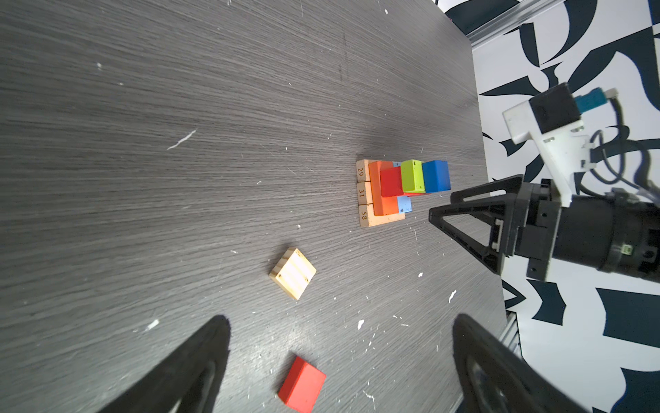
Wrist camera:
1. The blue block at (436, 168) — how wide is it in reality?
2.8 cm.
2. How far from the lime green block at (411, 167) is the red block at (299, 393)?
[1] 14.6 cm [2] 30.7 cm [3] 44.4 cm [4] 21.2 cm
4
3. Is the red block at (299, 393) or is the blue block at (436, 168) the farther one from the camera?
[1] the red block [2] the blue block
2
